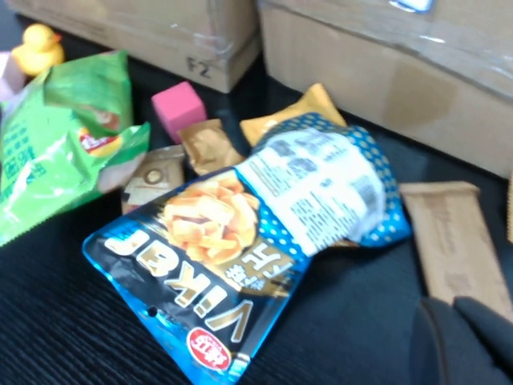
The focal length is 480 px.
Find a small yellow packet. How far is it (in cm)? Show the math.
Position in the image: (211, 151)
Opposite edges: (188, 155), (227, 138)
Apparent size = sqrt((227 - 188)^2 + (155 - 138)^2) = 43 px
Actual size ≈ 3.9 cm
Depth = focal length * actual size / apparent size = 480 * 3.9 / 43 = 43.5 cm
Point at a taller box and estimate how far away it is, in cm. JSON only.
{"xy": [428, 75], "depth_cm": 38.7}
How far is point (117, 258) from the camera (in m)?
0.352
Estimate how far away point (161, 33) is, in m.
0.463
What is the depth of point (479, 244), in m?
0.382
